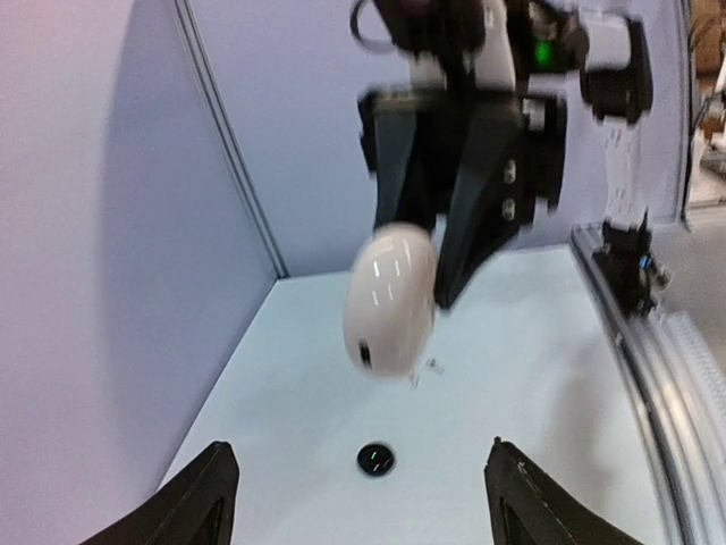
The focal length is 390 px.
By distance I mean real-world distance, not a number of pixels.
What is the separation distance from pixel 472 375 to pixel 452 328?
11.6 cm

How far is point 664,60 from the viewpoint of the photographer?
0.544 m

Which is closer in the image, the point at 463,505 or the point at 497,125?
the point at 497,125

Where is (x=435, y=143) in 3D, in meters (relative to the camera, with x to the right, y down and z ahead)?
(0.034, -0.055, 0.165)

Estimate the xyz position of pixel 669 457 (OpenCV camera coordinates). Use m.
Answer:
(0.381, 0.233, 0.328)

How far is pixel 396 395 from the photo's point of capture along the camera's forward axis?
1.852 ft

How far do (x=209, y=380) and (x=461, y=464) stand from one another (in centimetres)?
48.9

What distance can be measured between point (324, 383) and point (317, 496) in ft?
0.693

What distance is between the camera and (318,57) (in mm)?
706

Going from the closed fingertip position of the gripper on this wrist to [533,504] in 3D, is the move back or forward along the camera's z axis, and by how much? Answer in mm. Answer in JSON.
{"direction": "back", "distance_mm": 26}

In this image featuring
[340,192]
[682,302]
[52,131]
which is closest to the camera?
[52,131]

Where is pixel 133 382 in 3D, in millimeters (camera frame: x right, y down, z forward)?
(-350, 177, 507)

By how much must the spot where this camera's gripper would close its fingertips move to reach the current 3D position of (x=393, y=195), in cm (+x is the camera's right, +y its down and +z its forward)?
(1.3, -8.0, 5.6)

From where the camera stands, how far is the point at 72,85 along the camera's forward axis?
0.430 m

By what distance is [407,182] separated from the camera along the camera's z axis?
0.514ft

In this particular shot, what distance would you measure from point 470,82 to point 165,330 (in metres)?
0.614

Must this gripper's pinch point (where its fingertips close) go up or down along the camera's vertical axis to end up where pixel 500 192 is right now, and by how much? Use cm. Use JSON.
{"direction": "up", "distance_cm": 8.5}

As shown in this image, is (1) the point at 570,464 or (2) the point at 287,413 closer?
(1) the point at 570,464

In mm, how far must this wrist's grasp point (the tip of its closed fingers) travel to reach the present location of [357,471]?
434

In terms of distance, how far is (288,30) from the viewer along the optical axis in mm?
682

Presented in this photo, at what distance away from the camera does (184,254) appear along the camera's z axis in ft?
2.208

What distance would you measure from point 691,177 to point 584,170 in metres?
0.286

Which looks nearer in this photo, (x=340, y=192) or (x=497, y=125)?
(x=497, y=125)

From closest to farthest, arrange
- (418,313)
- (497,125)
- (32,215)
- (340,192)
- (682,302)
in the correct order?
(418,313)
(497,125)
(32,215)
(682,302)
(340,192)

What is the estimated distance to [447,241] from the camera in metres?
0.133

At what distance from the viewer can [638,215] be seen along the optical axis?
49.2 centimetres

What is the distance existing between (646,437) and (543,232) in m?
0.548
